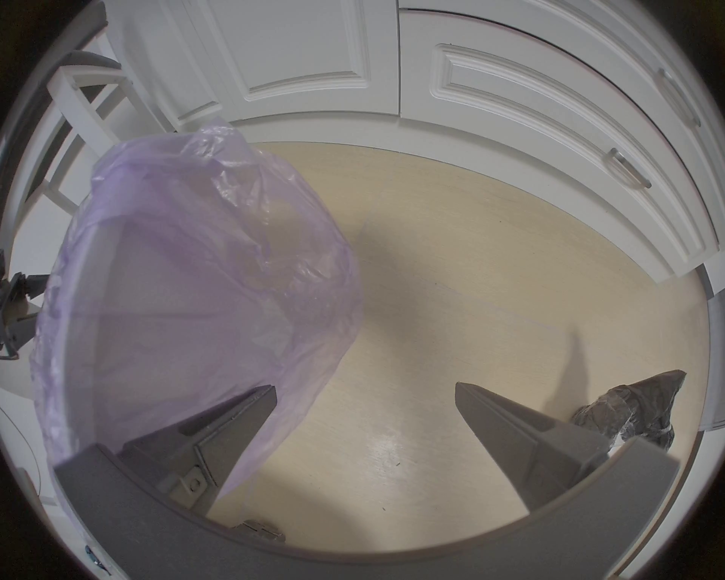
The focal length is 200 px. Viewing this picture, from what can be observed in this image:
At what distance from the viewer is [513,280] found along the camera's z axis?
0.24 meters

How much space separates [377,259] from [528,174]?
32.4cm

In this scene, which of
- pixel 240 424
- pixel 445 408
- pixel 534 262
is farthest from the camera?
pixel 534 262

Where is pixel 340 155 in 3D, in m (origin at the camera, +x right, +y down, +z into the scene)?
(-0.047, -0.285, 0.361)

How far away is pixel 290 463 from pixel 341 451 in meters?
0.08

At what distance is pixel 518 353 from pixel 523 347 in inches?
0.50

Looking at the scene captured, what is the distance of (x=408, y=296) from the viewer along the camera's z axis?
0.25 m

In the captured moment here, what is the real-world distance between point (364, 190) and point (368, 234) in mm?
94

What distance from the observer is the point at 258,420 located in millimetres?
69

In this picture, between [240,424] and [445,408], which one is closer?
[240,424]

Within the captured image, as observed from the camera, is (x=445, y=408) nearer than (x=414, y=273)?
Yes

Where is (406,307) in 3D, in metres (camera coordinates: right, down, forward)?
(0.056, 0.022, 0.249)

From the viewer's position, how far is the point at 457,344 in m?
0.23

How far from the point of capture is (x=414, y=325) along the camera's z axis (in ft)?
0.79

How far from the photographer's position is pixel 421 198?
302 mm

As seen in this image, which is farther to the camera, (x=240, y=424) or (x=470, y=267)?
(x=470, y=267)

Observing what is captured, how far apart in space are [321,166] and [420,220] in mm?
237

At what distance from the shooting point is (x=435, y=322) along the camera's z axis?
0.24m

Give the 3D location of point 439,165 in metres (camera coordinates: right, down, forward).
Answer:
(0.149, -0.242, 0.324)

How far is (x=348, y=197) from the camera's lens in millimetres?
318

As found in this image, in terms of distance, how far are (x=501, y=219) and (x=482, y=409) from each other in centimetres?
32.5

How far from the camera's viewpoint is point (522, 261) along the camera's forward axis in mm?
248

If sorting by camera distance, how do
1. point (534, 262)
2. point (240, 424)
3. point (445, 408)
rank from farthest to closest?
point (534, 262), point (445, 408), point (240, 424)
